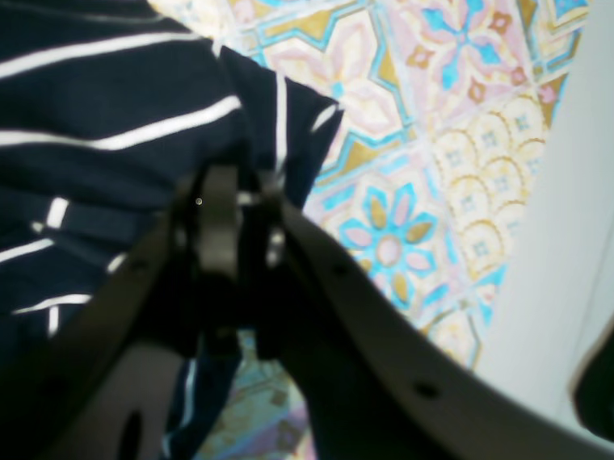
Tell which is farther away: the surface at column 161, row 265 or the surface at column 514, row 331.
surface at column 514, row 331

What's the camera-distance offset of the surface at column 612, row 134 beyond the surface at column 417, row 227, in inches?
3.0

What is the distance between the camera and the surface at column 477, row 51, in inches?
11.0

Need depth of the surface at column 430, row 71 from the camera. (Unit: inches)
10.3

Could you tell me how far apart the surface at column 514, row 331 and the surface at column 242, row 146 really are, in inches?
8.6

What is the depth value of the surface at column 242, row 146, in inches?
7.1

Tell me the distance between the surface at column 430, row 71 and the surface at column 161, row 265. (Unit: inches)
8.9

